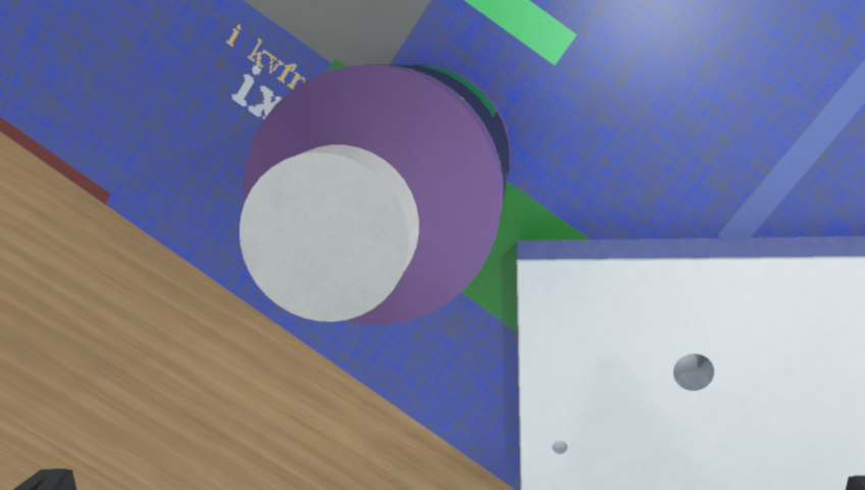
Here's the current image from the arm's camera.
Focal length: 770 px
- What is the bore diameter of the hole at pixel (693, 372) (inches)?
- about 0.5 inches
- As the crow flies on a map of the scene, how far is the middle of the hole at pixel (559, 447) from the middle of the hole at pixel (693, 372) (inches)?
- about 1.9 inches
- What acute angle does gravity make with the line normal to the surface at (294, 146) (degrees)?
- about 58 degrees
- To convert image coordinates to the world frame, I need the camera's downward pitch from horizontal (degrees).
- about 75 degrees
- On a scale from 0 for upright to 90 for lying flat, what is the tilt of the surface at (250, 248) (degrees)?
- about 90 degrees
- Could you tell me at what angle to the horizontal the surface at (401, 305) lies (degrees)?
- about 58 degrees
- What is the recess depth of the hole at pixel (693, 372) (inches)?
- about 0.6 inches
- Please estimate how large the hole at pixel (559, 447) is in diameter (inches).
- about 0.2 inches
